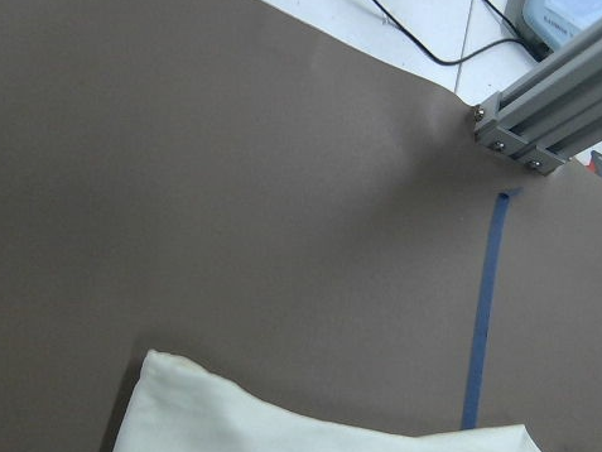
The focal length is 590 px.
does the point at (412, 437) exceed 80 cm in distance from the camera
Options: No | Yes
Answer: No
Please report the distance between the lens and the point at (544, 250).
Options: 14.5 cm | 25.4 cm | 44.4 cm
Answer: 44.4 cm
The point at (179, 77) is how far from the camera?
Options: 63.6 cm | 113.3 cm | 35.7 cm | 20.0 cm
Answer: 35.7 cm
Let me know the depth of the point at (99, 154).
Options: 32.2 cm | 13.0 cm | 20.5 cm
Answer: 32.2 cm
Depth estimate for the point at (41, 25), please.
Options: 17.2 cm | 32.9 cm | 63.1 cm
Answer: 32.9 cm
